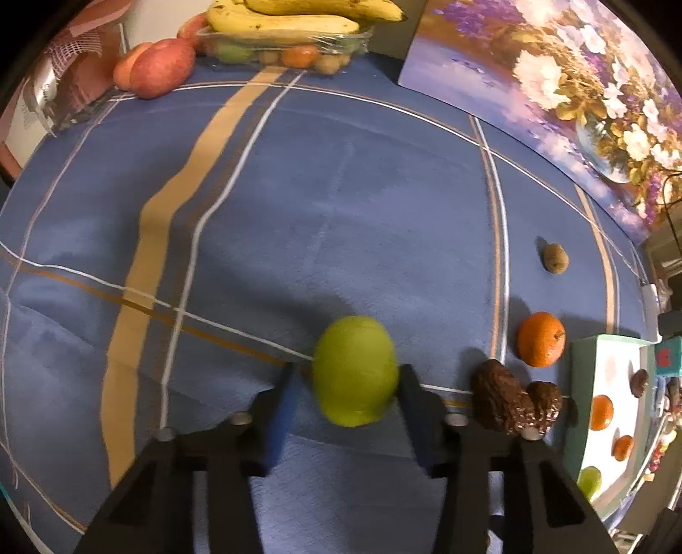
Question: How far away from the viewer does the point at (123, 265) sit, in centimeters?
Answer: 11.7

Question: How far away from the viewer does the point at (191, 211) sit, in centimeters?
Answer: 13.3

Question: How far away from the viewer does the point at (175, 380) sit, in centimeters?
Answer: 11.1

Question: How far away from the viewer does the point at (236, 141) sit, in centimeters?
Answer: 15.2

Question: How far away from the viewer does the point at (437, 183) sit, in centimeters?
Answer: 17.1

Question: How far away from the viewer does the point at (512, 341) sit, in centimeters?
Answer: 15.3

